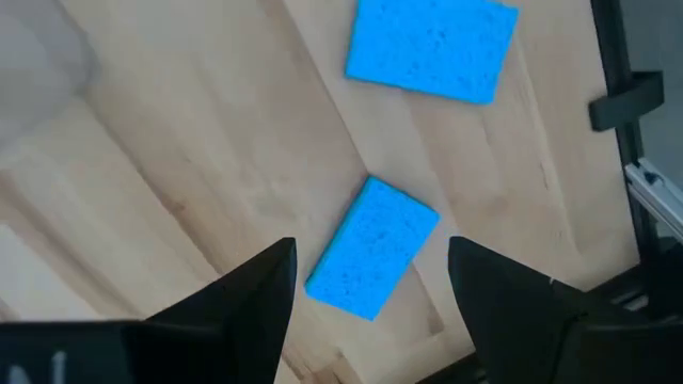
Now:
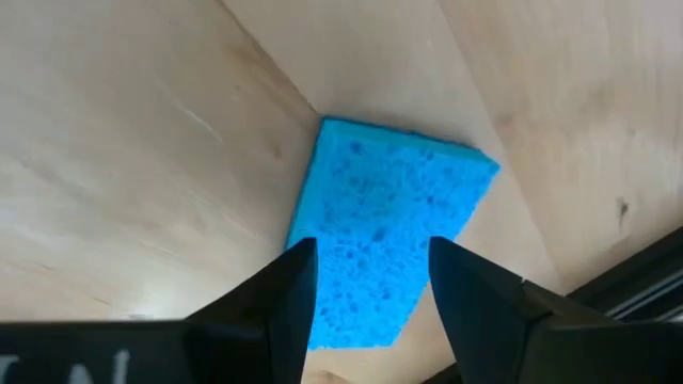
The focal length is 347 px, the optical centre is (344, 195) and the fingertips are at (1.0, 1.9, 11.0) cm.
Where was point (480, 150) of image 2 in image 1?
[436, 211]
